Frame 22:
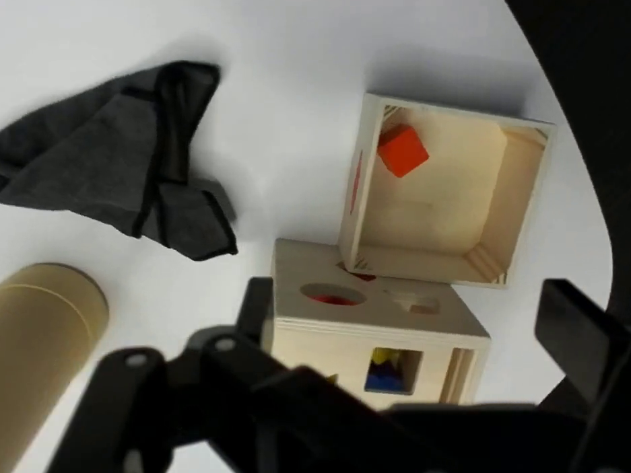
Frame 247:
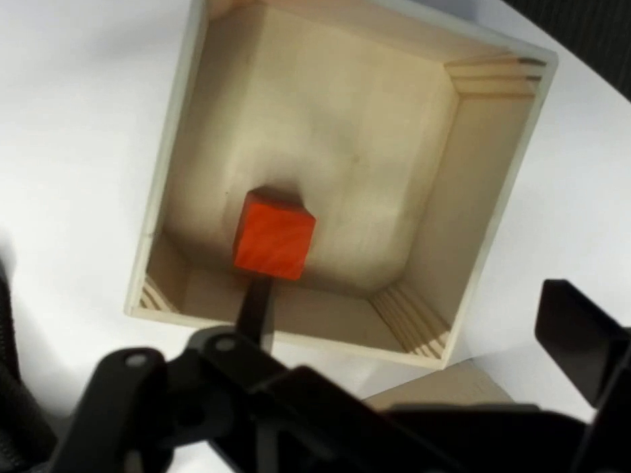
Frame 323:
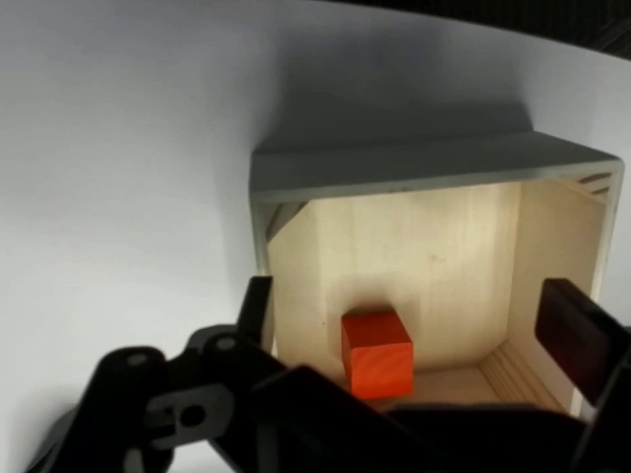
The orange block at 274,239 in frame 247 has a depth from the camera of 21.0 cm.
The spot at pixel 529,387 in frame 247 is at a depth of 30.0 cm.
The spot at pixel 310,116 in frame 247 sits 23.2 cm from the camera.
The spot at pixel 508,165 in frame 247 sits 19.6 cm from the camera.
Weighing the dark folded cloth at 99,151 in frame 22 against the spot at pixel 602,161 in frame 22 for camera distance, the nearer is the dark folded cloth at 99,151 in frame 22.
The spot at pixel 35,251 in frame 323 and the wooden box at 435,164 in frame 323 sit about 17.8 cm from each other.
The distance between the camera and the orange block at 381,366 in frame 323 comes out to 23.5 cm.
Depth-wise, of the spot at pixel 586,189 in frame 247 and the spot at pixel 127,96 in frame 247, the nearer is the spot at pixel 127,96 in frame 247.
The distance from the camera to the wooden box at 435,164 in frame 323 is 18.4 cm.
